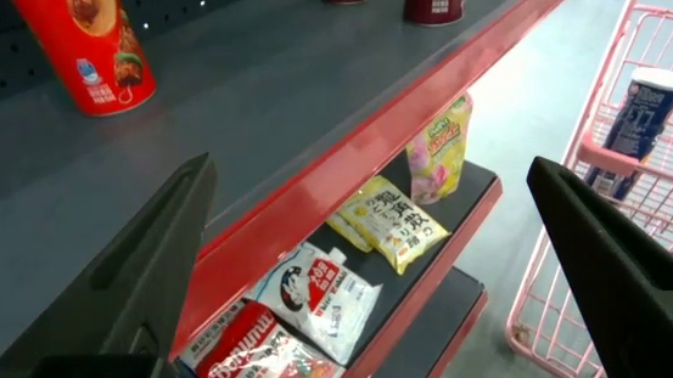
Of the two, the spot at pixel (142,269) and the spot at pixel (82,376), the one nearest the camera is the spot at pixel (82,376).
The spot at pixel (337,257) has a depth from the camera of 69.1 centimetres.
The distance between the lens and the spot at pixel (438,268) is 71.3 centimetres.
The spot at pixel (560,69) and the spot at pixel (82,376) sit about 242.1 centimetres from each other.
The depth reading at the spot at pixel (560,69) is 205.7 centimetres.
